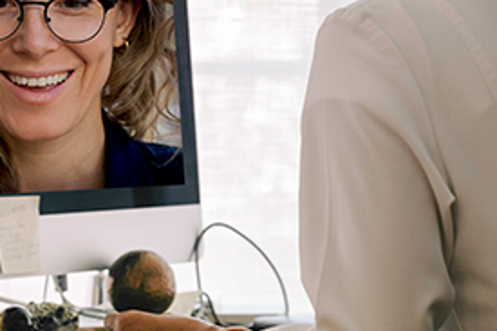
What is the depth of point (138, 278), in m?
2.864
